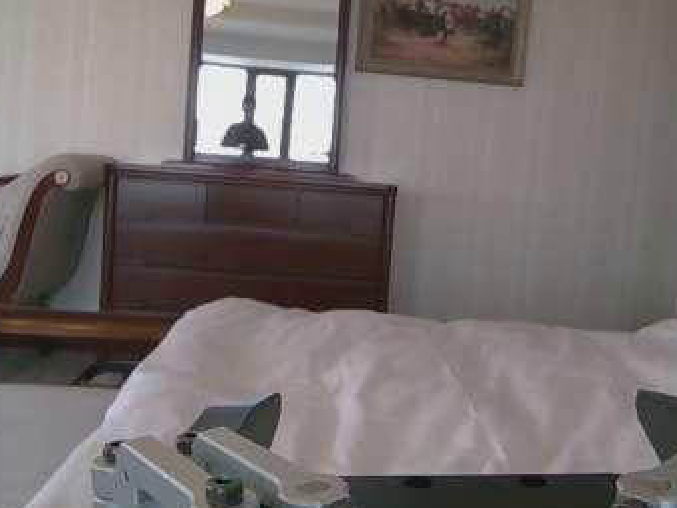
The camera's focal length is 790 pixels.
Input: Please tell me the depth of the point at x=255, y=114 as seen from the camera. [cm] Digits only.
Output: 362.6
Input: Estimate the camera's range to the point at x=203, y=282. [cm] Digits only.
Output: 322.9
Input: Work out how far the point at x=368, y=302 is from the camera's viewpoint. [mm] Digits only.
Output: 3277
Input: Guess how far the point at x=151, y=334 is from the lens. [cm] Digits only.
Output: 177.0
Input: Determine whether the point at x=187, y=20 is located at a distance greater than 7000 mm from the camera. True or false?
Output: False
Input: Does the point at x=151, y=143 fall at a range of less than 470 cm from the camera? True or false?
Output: True
